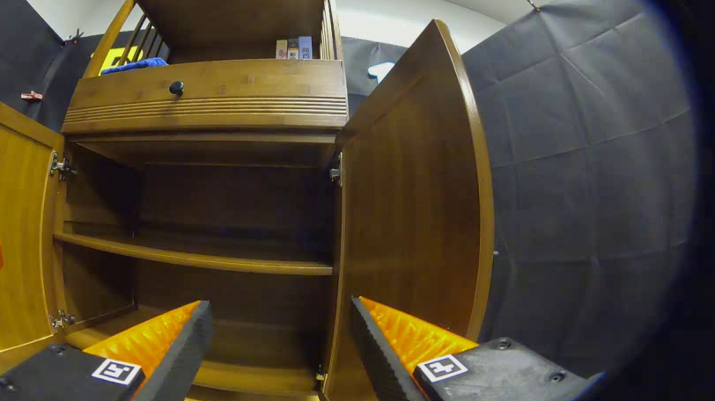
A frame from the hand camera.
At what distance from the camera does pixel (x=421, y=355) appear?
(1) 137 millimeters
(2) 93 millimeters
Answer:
2
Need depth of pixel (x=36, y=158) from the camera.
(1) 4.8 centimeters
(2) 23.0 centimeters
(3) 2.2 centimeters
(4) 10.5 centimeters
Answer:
2
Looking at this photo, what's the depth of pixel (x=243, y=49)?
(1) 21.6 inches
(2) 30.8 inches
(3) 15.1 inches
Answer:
2
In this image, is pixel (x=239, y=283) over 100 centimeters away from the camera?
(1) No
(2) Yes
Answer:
1
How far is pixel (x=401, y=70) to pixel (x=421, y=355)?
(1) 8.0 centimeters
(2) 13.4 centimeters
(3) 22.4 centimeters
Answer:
3
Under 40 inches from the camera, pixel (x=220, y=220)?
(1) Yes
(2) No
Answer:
1
